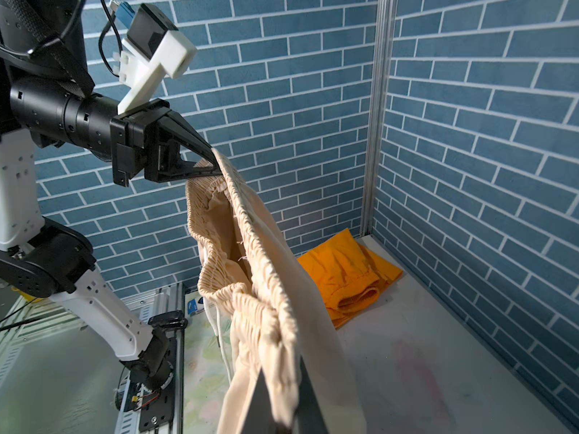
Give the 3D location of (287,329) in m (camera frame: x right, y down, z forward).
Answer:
(-0.001, 0.035, 0.079)

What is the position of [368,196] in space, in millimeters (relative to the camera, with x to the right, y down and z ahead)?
(292, -70, 929)

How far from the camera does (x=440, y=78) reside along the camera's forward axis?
0.577m

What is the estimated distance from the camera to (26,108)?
231 mm

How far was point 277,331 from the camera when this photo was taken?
0.264 ft

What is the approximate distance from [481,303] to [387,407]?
0.338m

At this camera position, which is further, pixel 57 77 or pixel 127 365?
pixel 127 365

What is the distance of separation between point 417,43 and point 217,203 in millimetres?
636

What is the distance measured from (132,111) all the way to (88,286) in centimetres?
30.4

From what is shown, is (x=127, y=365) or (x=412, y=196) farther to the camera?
(x=412, y=196)

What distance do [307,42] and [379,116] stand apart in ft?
0.993

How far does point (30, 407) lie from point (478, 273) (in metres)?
1.130

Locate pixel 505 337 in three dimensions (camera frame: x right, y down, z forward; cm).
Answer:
(50.0, 26.2, 58.1)

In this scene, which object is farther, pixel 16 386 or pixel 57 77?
pixel 16 386

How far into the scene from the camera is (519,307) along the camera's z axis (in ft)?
1.757

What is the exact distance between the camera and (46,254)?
336 millimetres

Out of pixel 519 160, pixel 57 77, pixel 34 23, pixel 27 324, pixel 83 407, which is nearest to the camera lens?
pixel 34 23

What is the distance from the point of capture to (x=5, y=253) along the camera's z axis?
0.310 metres

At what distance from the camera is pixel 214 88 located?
2.003ft

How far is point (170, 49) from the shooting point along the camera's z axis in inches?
8.37

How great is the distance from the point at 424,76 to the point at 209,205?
623 mm

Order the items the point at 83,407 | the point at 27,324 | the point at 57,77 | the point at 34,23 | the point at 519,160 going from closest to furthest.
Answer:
1. the point at 34,23
2. the point at 57,77
3. the point at 519,160
4. the point at 83,407
5. the point at 27,324

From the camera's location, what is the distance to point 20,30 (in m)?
0.203
